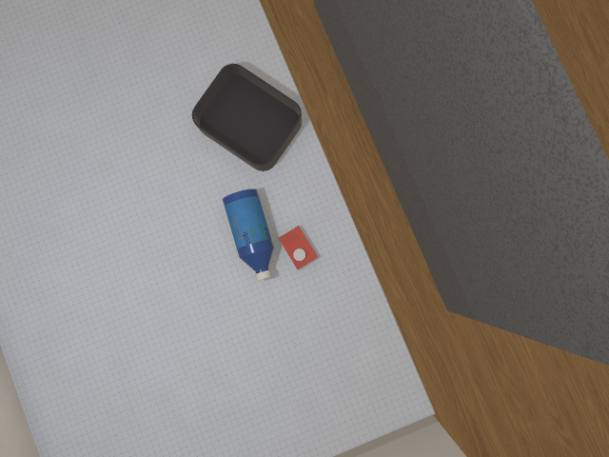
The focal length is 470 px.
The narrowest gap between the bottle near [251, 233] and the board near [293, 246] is 0.015 metres.
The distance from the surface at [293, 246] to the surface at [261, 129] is 0.248 metres.
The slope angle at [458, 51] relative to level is 90°.
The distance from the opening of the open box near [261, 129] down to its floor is 0.049 metres.
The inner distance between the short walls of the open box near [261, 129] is 0.179 metres.
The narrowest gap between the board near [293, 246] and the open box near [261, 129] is 0.131 metres.
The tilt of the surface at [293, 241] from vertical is 90°.
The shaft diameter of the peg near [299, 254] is 0.024 metres.
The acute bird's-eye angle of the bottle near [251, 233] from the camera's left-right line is 73°.
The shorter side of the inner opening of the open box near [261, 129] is 0.141 metres.
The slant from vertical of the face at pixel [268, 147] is 90°.
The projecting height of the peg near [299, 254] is 0.008 metres.
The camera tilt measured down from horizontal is 85°.
